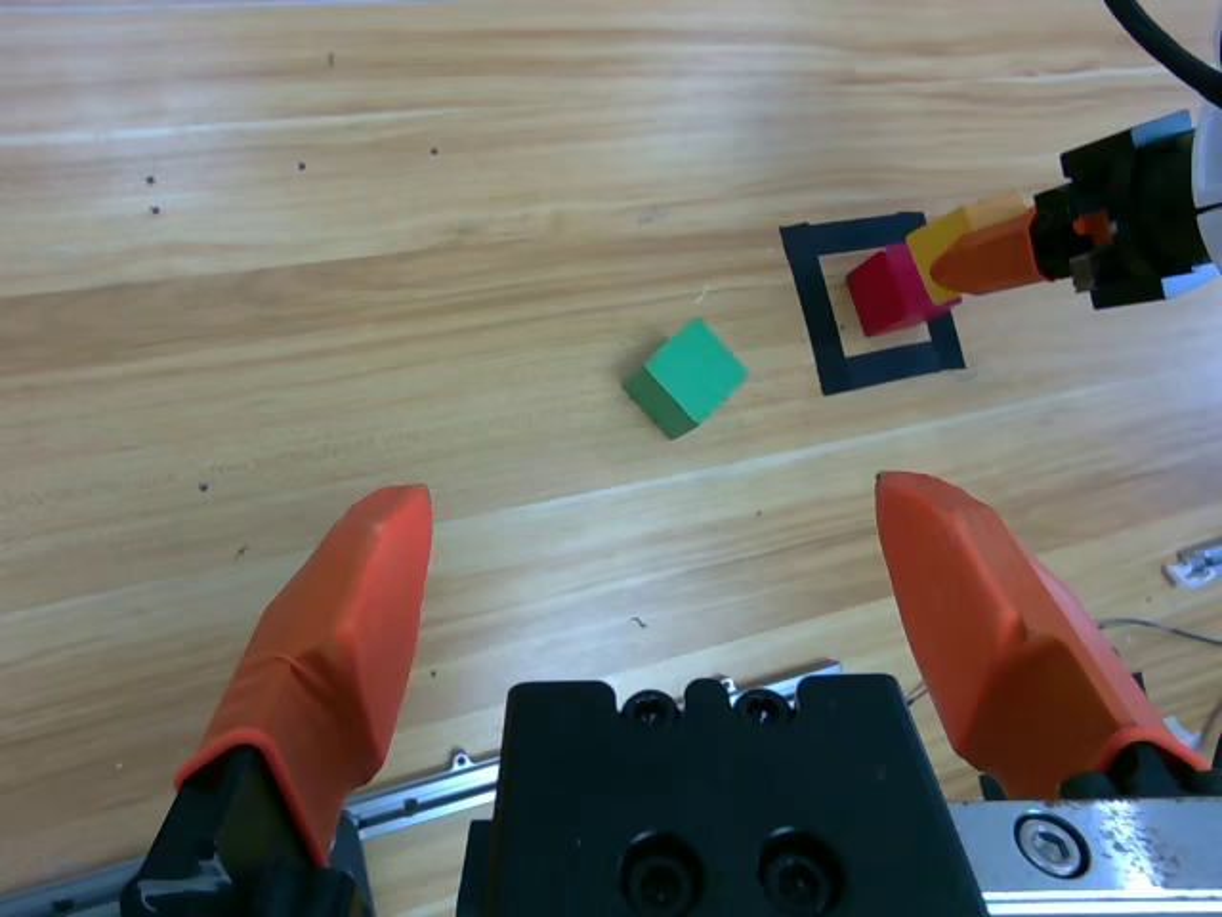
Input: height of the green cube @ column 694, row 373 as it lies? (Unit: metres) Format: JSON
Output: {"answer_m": 0.040}
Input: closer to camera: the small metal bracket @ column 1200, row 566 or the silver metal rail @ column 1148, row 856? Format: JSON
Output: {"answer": "silver metal rail"}
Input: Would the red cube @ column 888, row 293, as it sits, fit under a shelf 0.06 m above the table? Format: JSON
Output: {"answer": true}
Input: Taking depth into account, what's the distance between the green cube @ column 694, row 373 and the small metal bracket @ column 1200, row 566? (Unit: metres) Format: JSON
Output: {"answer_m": 0.360}
